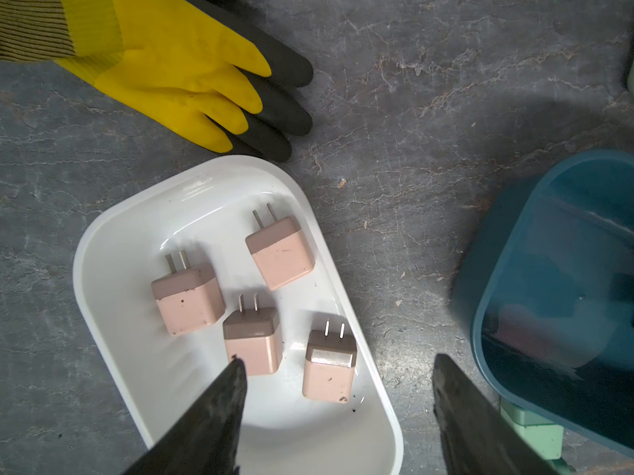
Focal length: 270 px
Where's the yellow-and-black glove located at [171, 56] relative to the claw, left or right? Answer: left
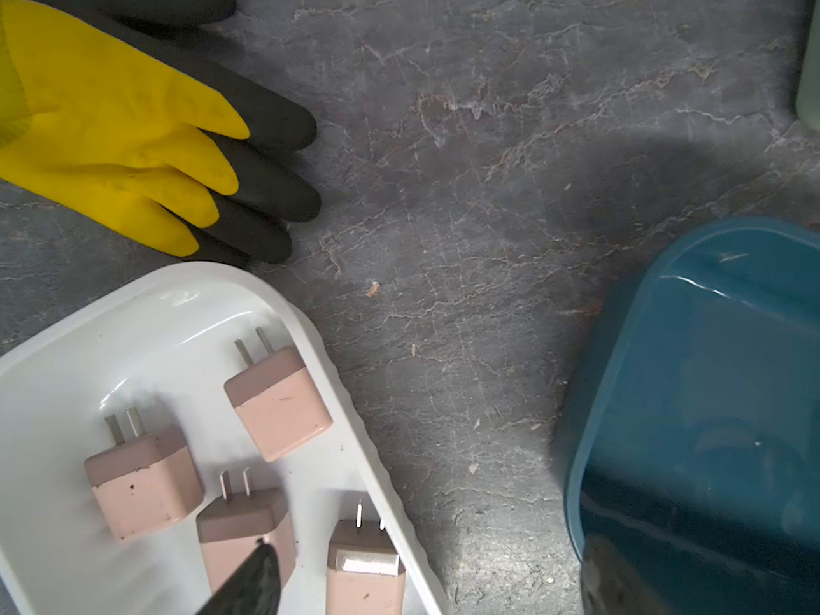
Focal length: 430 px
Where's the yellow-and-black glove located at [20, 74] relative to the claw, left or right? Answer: left
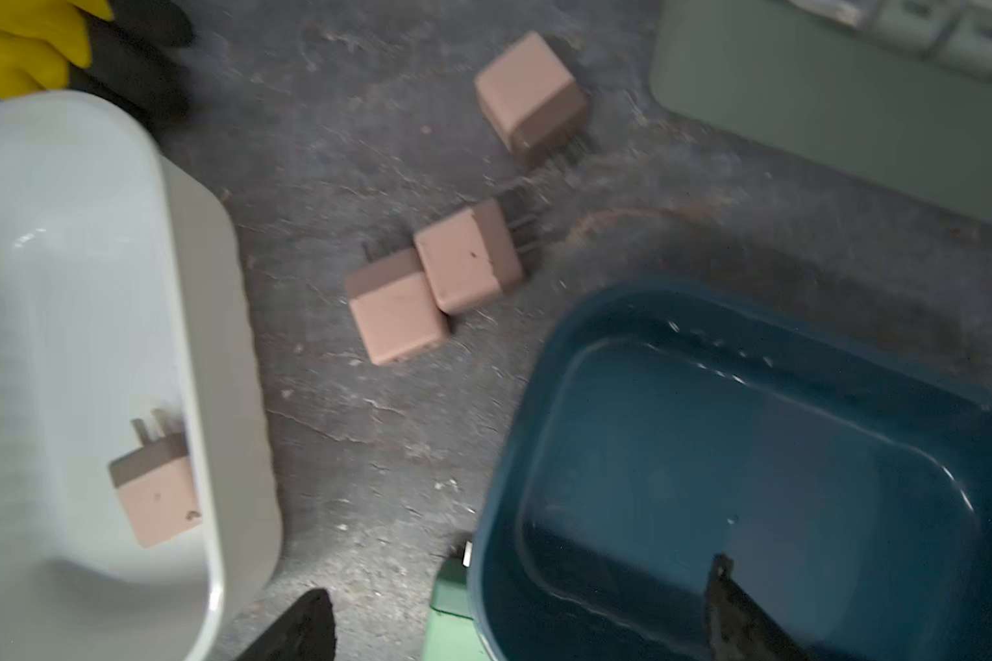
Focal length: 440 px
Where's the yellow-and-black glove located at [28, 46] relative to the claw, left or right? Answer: left
